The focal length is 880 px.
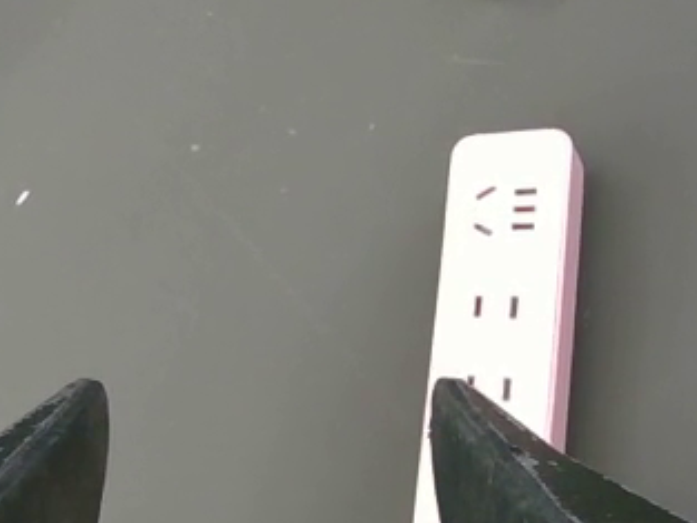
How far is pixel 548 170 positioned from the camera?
0.308 metres

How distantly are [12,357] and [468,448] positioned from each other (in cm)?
31.1

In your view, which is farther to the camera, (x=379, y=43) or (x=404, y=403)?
(x=379, y=43)

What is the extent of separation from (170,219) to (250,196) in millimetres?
38

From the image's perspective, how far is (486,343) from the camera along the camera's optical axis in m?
0.300

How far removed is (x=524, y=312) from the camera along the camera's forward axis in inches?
11.73

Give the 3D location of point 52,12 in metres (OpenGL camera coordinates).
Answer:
(-0.148, 0.125, -0.429)

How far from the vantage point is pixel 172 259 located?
37.5 centimetres

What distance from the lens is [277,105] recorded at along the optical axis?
1.252 ft

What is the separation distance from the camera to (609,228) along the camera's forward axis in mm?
331

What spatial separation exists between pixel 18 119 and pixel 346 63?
16.5cm

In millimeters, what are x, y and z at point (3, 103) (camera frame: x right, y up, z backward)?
(-171, 78, -422)

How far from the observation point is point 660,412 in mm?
309

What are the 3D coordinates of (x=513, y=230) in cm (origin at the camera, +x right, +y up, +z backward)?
(5.7, 1.1, -30.8)

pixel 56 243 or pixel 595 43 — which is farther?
pixel 56 243

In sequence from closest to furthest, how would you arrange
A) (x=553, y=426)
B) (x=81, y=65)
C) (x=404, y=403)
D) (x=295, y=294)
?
(x=553, y=426) < (x=404, y=403) < (x=295, y=294) < (x=81, y=65)

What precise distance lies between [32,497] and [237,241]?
271mm

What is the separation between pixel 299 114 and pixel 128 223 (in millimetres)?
90

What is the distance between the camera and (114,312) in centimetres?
37.5

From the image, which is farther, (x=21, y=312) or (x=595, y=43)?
(x=21, y=312)

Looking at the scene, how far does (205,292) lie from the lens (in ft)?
1.202

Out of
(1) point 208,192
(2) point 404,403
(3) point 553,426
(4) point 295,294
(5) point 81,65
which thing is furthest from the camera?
(5) point 81,65

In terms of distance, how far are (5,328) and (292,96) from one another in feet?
0.548
